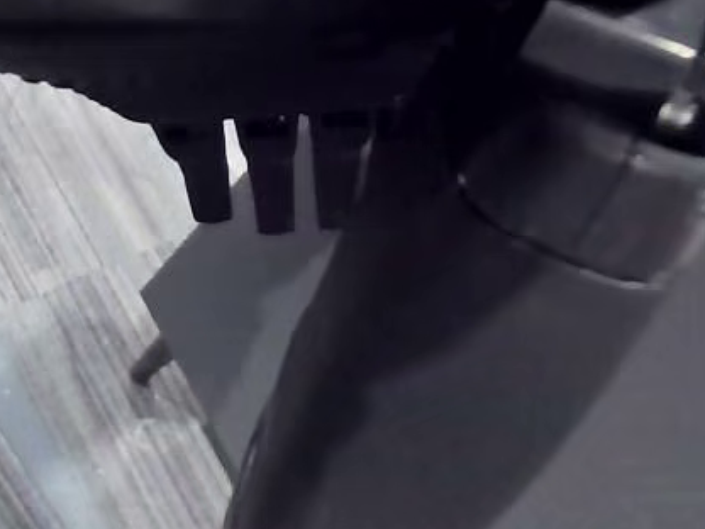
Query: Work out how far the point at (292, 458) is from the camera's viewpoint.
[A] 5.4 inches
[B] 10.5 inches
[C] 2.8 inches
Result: C
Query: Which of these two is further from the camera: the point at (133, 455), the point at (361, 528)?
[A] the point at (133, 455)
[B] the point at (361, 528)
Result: A
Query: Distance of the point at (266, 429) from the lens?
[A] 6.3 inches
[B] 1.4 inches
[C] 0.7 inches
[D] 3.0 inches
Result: D
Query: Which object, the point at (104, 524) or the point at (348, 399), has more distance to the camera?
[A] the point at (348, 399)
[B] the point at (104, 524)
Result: B
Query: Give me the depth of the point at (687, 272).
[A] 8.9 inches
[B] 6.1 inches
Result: B
